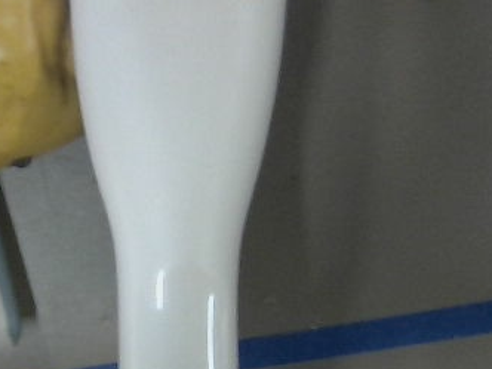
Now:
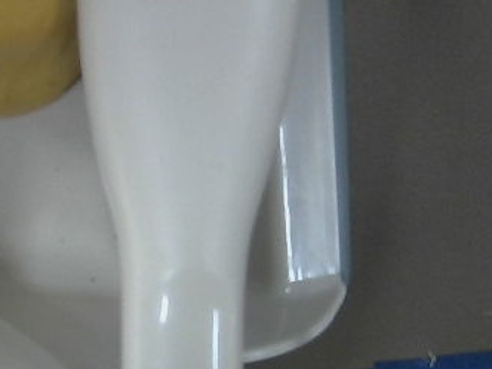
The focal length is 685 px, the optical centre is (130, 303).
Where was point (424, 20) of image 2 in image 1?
hidden
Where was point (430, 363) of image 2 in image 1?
hidden
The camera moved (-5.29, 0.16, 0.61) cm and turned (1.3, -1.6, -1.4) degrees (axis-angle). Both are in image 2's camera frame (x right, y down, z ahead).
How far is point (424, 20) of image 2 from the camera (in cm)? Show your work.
In image 1: hidden, so can't triangulate
Depth by eye ≈ 16.7 cm
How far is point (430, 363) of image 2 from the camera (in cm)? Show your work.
In image 1: hidden, so can't triangulate
Depth by eye ≈ 19.5 cm
